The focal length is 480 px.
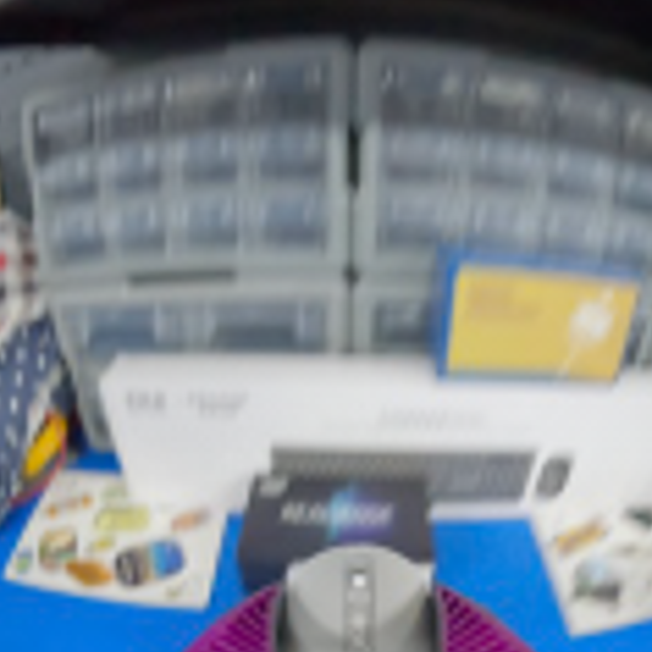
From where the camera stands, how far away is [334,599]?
124 millimetres

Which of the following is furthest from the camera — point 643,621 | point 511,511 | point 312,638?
point 511,511

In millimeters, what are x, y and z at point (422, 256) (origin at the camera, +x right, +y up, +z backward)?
(75, 56, -373)

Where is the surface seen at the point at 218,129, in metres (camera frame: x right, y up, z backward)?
(-0.082, 0.152, -0.343)

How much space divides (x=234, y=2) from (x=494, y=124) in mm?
290

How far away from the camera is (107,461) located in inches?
18.87

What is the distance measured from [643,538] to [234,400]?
39.3cm

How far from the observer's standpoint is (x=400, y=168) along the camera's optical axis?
34.5 centimetres

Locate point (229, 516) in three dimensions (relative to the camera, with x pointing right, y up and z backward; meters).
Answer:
(-0.089, -0.169, -0.406)

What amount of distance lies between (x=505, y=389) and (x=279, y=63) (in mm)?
293

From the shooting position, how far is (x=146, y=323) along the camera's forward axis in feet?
1.356

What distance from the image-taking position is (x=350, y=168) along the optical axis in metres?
0.356

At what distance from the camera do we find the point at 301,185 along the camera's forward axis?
0.358m

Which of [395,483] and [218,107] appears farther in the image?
[395,483]

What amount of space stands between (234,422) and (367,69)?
28.6 cm

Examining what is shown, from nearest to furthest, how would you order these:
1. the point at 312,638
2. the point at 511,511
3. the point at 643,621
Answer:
the point at 312,638
the point at 643,621
the point at 511,511

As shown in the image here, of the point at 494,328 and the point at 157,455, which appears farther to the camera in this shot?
the point at 157,455

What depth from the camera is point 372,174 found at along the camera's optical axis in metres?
0.347

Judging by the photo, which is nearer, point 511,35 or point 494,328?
point 494,328

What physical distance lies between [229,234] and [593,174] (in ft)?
0.968

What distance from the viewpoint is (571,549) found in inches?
13.76

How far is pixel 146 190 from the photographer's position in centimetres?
36.8

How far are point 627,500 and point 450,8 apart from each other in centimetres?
52.4
